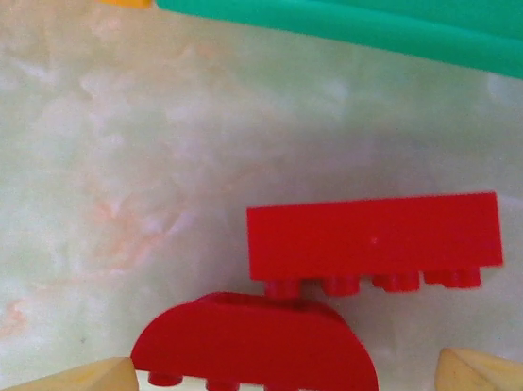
The red oblong plastic brick at (375, 236), relative to the gripper: left side or right side? right
left/right + up/down from the gripper axis to the red half-round plastic brick at (252, 344)
No need to be exact. left: 8 mm; up: 7 mm
You're trying to reach the green plastic bin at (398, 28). Move left or right? right
The green plastic bin: still ahead of the fingertips after they advance 60 mm in the direction they face? (yes/no) no
Which direction along the image's vertical axis must the gripper shift to point at the red oblong plastic brick at (375, 236)? up
